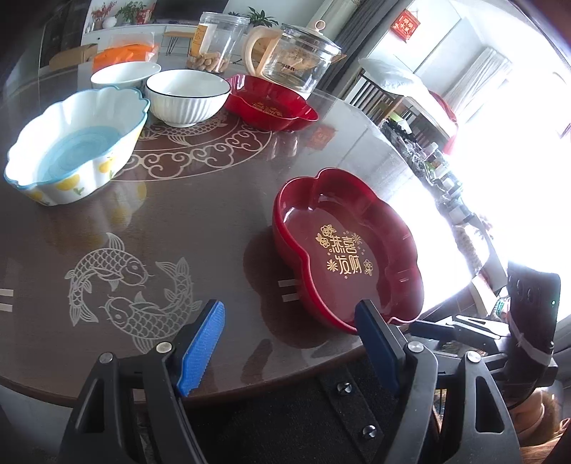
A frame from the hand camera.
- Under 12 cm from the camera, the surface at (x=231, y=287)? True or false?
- False
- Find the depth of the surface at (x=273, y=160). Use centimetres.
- About 27.1 cm
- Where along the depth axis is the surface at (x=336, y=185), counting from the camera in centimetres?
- About 24.0 cm
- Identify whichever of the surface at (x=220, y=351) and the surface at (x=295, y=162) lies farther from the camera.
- The surface at (x=295, y=162)
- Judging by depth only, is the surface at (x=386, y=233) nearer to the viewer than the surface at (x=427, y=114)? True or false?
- True
